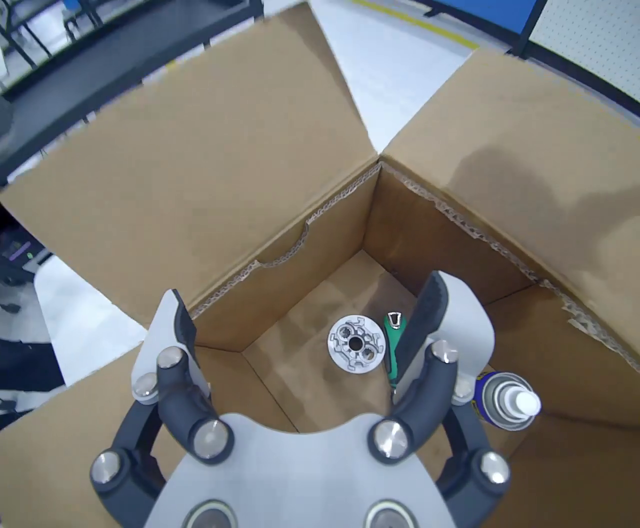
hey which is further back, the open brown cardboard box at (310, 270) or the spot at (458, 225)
Farther: the open brown cardboard box at (310, 270)
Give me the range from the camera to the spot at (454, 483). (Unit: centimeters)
Approximately 6.2 centimeters.
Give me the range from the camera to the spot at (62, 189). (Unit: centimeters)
The spot at (62, 189) sits about 12.3 centimeters away.
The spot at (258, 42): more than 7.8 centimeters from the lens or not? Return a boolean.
true
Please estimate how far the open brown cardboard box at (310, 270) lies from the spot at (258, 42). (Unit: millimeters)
They're about 199 millimeters apart.
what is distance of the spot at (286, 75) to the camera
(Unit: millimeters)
It's roughly 157 millimeters from the lens.
